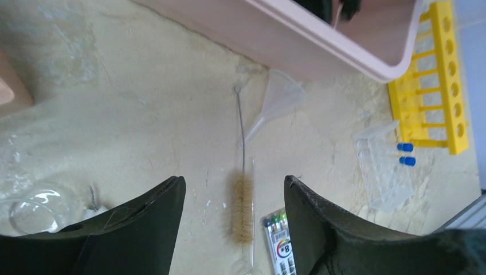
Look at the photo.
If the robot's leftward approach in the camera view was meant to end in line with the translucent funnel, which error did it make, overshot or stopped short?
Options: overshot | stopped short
overshot

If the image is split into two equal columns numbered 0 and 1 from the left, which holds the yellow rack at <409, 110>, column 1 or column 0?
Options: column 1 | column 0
column 1

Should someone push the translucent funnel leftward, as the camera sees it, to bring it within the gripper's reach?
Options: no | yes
yes

